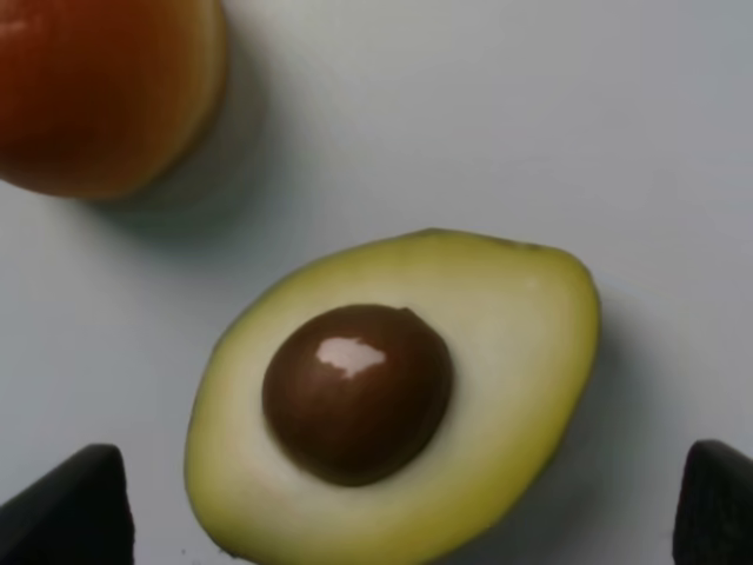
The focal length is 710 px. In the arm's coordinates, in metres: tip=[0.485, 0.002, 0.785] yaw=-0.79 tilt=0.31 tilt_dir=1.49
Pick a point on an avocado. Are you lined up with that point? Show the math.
Avocado: pixel (401, 389)
Going straight down, the gripper lands at: (407, 425)
Error right in the image ≈ -0.001 m
Error up in the image ≈ 0.007 m
Image right, in the arm's axes = (cos(yaw), sin(yaw)) = (cos(-0.79), sin(-0.79)) = (0.704, -0.710)
Image up, in the arm's axes = (-sin(yaw), cos(yaw)) = (0.710, 0.704)
Move = error right * image right + error up * image up = -0.001 * (0.704, -0.710) + 0.007 * (0.710, 0.704) = (0.004, 0.006) m
Target = tip + move = (0.485, 0.002) + (0.004, 0.006) = (0.489, 0.008) m
Distance to move = sqrt(0.004^2 + 0.006^2) = 0.007 m
Lined up (within 0.02 m)? 0.007 < 0.02, so yes
